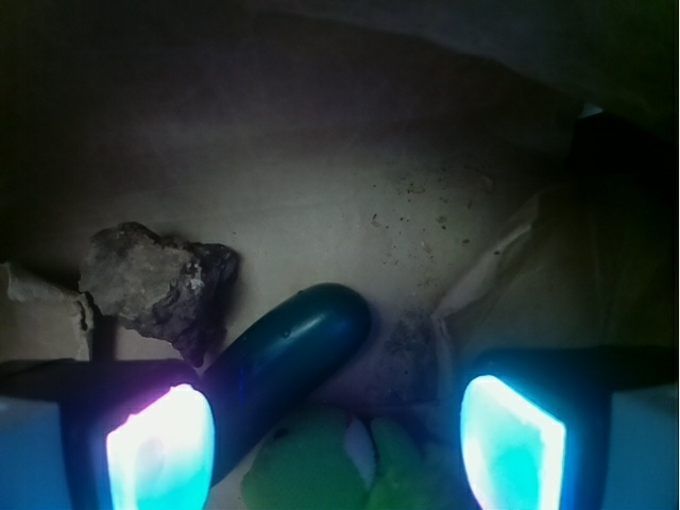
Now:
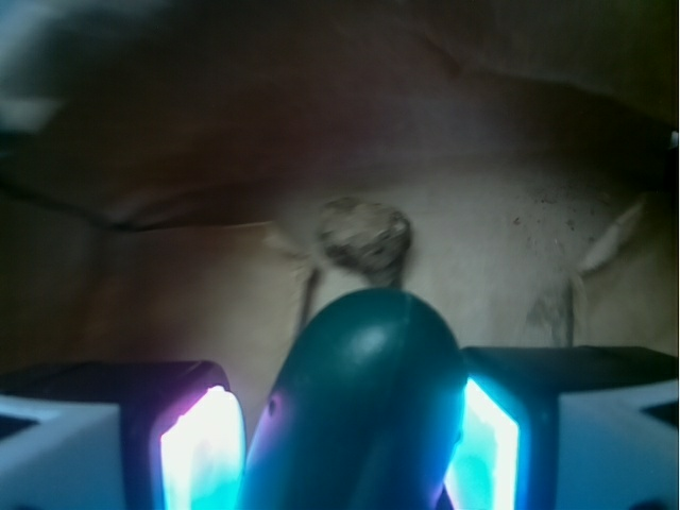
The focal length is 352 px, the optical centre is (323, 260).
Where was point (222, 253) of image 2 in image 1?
out of view
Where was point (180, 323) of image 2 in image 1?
out of view
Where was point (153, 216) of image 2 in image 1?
out of view
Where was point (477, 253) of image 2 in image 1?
[323, 266]
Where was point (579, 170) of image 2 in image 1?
[456, 146]
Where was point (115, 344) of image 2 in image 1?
out of view
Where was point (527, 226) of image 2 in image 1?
[387, 227]
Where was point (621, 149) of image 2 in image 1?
[513, 118]
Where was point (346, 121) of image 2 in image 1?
[101, 91]
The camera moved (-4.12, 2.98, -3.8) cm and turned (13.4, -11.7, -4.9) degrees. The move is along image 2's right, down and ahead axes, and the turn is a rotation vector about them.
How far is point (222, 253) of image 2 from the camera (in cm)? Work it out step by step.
In image 1: out of view, so can't triangulate
Depth: about 15.7 cm
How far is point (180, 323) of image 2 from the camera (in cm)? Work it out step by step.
In image 1: out of view, so can't triangulate
Depth: about 15.7 cm
